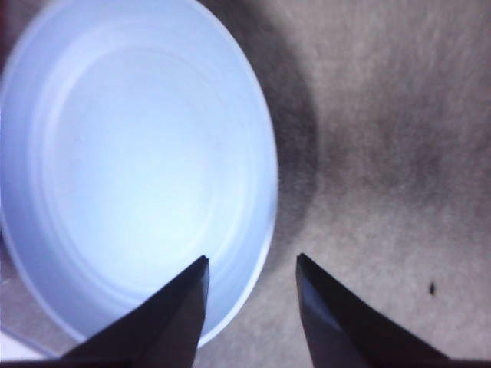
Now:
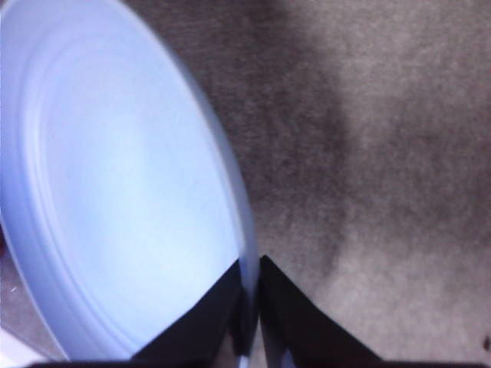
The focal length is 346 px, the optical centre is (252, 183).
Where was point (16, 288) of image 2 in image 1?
[8, 281]
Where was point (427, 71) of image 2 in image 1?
[378, 70]
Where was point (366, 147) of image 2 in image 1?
[333, 131]
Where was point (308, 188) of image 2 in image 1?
[287, 167]
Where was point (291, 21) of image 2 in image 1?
[275, 33]
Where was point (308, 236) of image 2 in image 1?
[287, 208]
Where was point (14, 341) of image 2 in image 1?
[2, 337]
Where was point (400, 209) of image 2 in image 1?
[360, 180]
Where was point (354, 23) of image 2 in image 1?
[323, 34]
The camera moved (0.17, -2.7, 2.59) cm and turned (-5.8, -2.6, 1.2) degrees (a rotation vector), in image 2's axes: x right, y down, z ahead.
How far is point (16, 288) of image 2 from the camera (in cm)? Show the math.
In image 1: (8, 281)
Lens distortion: small
With the camera's turn undone = (8, 281) rotated by (5.8, 2.6, -1.2) degrees = (38, 246)
Parallax in y = 246 - 288 = -42 px
Pixels from centre = 246 - 183 = 63 px
Depth = (focal length × move down - pixels from centre × move ahead) / parallax = (346 × (-2.7) - 63 × 2.59) / (-42) = (-934.2 - 163.17) / (-42) = -1097.37 / (-42) = 26.1 cm
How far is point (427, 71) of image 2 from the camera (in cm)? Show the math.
In image 1: (378, 70)
Lens distortion: small
With the camera's turn undone = (378, 70) rotated by (5.8, 2.6, -1.2) degrees = (399, 24)
Parallax in y = 24 - 71 = -47 px
Pixels from centre = 24 - 183 = -159 px
Depth = (focal length × move down - pixels from centre × move ahead) / parallax = (346 × (-2.7) - (-159) × 2.59) / (-47) = (-934.2 - (-411.81)) / (-47) = -522.39 / (-47) = 11.1 cm
